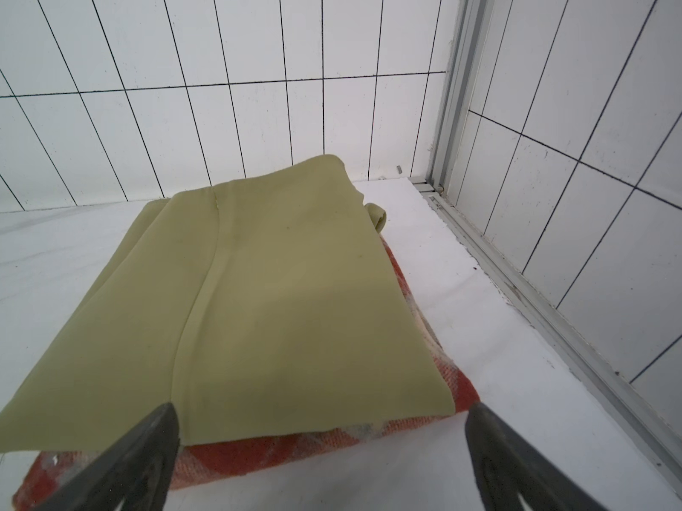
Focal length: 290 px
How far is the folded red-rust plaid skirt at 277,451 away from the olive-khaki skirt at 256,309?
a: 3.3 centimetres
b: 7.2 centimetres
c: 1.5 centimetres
b
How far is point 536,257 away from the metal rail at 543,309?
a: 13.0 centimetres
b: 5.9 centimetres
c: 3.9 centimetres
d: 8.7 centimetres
b
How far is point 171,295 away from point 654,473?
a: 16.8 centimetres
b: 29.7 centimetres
b
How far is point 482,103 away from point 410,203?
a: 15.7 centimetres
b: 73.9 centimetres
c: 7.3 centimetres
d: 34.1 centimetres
a
